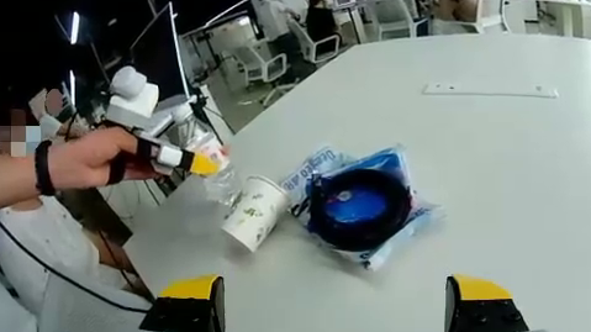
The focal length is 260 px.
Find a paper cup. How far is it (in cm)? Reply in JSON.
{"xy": [262, 201], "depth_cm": 29.6}
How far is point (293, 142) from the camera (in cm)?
50.6
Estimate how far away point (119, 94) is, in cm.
24.0
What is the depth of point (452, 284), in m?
0.091
